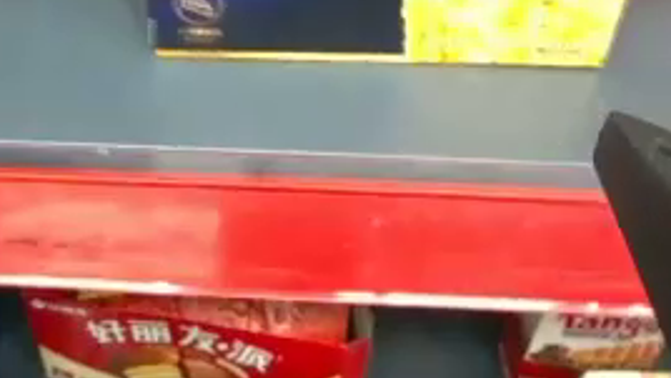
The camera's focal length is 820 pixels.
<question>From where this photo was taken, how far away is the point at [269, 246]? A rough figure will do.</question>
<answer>276 mm from the camera.</answer>
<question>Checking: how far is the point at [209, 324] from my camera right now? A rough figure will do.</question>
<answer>576 mm or so.</answer>
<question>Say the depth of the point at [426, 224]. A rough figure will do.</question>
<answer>It's about 277 mm away.</answer>
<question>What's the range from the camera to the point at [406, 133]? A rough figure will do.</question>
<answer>That's 286 mm.</answer>
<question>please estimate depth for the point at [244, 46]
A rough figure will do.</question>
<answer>Roughly 306 mm from the viewpoint.</answer>
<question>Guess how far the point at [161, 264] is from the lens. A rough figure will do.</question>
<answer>274 mm.</answer>
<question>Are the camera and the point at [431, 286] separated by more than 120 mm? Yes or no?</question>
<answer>Yes.</answer>
